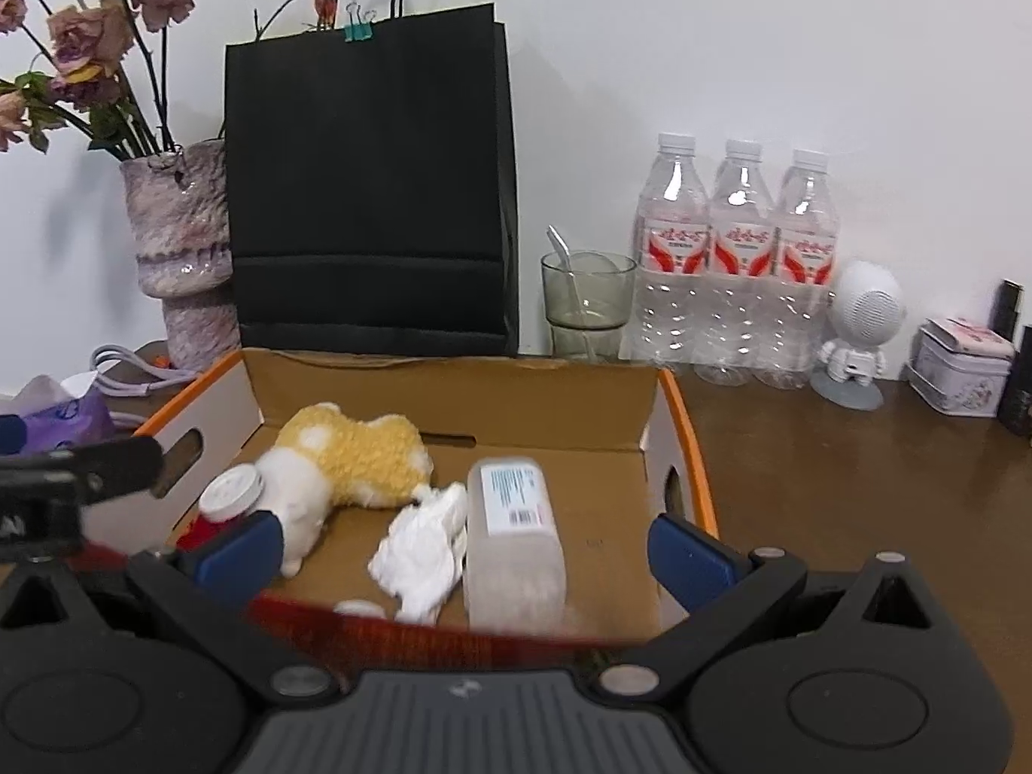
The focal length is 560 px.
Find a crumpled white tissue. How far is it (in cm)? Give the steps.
Position in the image: (424, 550)
Endpoints: (398, 600), (463, 484)
Apparent size = sqrt((463 - 398)**2 + (600 - 484)**2) = 133 px
True size ~ 6.9 cm
Depth = focal length * true size / apparent size = 560 * 6.9 / 133 = 29.1 cm
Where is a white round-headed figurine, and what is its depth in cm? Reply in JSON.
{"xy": [856, 323], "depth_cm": 42.2}
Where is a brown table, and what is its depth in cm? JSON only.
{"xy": [841, 482], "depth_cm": 35.1}
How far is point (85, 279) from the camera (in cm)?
68.4
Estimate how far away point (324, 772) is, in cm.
4.1
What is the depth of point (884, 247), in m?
0.441
